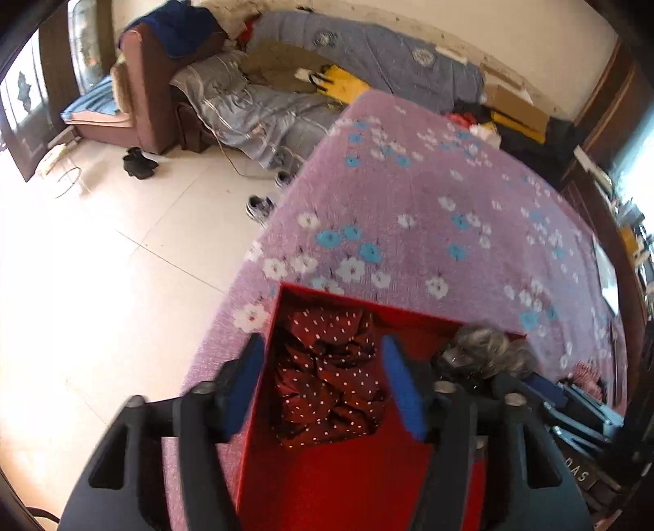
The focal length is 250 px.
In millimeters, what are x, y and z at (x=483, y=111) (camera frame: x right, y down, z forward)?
(799, -817, 885)

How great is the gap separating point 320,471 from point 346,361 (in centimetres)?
8.3

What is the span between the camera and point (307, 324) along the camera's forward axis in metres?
0.143

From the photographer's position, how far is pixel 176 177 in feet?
3.981

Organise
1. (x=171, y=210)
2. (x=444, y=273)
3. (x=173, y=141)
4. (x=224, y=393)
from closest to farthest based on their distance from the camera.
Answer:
(x=224, y=393), (x=444, y=273), (x=171, y=210), (x=173, y=141)

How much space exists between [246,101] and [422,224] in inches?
45.54

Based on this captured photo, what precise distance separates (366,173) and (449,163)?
6.98 inches

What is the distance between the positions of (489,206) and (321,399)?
1.179 feet

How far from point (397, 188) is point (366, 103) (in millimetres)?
233

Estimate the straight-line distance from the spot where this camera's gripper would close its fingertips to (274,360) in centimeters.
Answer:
3.4

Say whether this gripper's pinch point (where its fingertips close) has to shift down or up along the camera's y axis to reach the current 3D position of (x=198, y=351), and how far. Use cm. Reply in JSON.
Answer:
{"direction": "down", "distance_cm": 2.3}

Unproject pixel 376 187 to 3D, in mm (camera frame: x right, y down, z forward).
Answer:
(58, -97, 271)

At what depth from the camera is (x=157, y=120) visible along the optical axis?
1033 mm

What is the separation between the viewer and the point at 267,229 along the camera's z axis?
219 millimetres

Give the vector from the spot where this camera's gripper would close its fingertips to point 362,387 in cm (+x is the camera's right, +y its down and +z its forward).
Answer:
(2.2, 3.2, 0.4)

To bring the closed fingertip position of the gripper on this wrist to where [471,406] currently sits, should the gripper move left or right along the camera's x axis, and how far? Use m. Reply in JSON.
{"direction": "right", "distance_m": 0.046}

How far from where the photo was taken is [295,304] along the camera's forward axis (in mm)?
160

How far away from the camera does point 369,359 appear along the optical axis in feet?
0.488

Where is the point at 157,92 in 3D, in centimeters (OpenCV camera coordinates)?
(-93.2, -99.6, 87.9)

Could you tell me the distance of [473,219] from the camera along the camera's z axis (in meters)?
0.290

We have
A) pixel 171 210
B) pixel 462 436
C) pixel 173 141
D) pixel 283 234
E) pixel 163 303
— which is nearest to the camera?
pixel 462 436

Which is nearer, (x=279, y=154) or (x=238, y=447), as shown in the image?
(x=238, y=447)

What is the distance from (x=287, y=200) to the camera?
9.35 inches

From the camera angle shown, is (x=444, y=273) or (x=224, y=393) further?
(x=444, y=273)

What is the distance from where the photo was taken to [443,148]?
369mm

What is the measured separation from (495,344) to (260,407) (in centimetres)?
16.2

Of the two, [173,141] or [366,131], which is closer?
[366,131]
